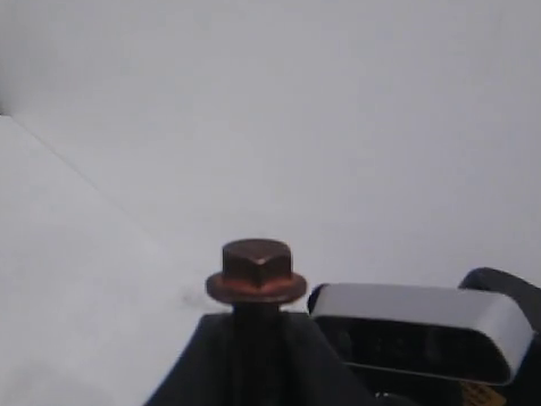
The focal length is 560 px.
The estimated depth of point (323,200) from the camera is 60.8 cm.
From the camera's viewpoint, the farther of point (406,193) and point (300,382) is point (406,193).
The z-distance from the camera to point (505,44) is 52.2 cm.
